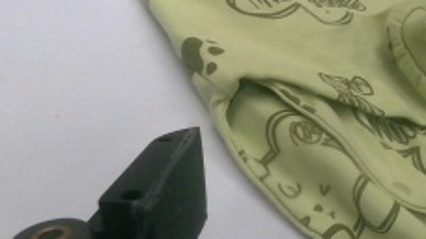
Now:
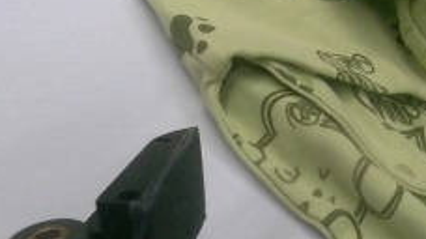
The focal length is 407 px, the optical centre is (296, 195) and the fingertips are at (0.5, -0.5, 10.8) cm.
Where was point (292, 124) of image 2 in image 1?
[295, 142]
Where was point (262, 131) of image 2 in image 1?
[266, 148]
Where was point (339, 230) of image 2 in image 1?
out of view
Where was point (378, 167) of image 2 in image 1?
[376, 184]
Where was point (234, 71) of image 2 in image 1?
[241, 92]
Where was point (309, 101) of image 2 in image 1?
[312, 121]
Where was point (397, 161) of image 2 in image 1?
[394, 179]
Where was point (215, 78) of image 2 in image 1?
[223, 98]
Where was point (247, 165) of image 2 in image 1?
[252, 180]
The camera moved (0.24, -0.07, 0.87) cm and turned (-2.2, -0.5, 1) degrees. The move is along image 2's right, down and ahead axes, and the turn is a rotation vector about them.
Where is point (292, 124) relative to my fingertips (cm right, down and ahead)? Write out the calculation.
In image 1: (295, 142)
Lens distortion: small
Without the rotation = (295, 142) rotated by (2.2, 0.5, -1) degrees = (297, 126)
Parallax in x = 297 − 292 = 5 px, too small to triangulate
Depth ≈ 17.1 cm
Right of the camera = (x − centre x) × depth / focal length = (292 − 296) × 17.1 / 407 = -0.2 cm
Down from the camera = (y − centre y) × depth / focal length = (124 − 195) × 17.1 / 407 = -3.0 cm
From the fingertips = (right, down, depth) − fingertips = (-0.2, -3.0, 17.1) − (0.5, -0.5, 10.8) = (-0.7, -2.5, 6.3) cm
Between the fingers? no
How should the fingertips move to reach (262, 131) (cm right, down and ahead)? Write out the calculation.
In image 1: (266, 148)
Lens distortion: small
Without the rotation = (266, 148) rotated by (2.2, 0.5, -1) degrees = (268, 133)
Parallax in x = 268 − 262 = 6 px, too small to triangulate
Depth ≈ 17.7 cm
Right of the camera = (x − centre x) × depth / focal length = (262 − 296) × 17.7 / 407 = -1.5 cm
Down from the camera = (y − centre y) × depth / focal length = (131 − 195) × 17.7 / 407 = -2.8 cm
From the fingertips = (right, down, depth) − fingertips = (-1.5, -2.8, 17.7) − (0.5, -0.5, 10.8) = (-2.0, -2.3, 6.9) cm
Between the fingers? no
